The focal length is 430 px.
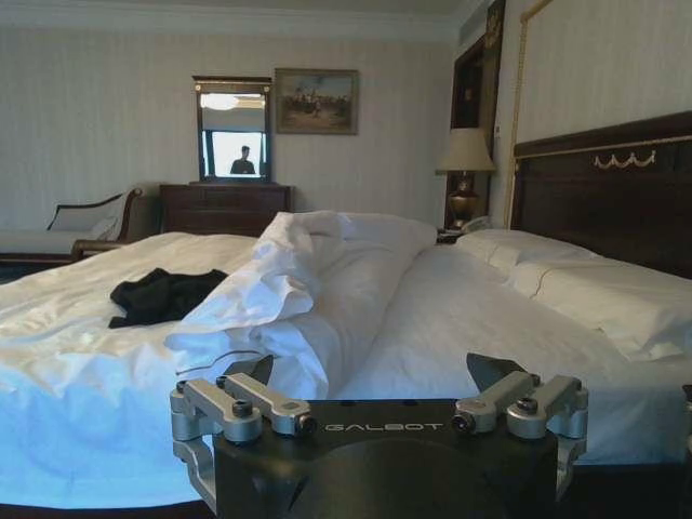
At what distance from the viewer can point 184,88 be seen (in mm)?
4009

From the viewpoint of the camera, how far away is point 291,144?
416.2cm

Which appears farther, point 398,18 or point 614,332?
point 398,18

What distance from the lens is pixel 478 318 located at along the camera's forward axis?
119.6cm

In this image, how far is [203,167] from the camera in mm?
4124

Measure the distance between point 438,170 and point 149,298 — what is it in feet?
7.997

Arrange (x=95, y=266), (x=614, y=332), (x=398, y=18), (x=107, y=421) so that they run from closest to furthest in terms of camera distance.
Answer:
(x=107, y=421)
(x=614, y=332)
(x=95, y=266)
(x=398, y=18)

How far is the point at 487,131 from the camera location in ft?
10.379

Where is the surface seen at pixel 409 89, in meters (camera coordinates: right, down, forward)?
(0.595, -1.701, 4.113)

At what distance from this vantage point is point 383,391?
83.9 cm

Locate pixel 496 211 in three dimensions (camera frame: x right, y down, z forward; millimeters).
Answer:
(1049, -377, 2995)

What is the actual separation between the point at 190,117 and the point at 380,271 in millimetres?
3555

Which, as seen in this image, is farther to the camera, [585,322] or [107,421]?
[585,322]

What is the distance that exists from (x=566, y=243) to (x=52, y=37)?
4.618 meters

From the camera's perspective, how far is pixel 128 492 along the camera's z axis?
2.456ft

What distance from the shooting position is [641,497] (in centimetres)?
90.0

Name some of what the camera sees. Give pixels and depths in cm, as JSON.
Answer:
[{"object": "T-shirt", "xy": [162, 293], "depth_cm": 104.6}]

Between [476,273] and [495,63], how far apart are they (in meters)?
2.009
